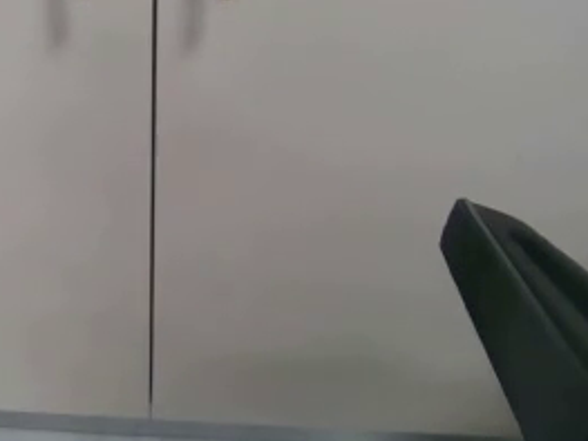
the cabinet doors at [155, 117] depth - 16.3 inches
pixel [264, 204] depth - 18.0 inches
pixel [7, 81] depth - 15.2 inches
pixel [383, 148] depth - 17.2 inches
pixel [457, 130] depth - 17.2 inches
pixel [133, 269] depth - 19.7 inches
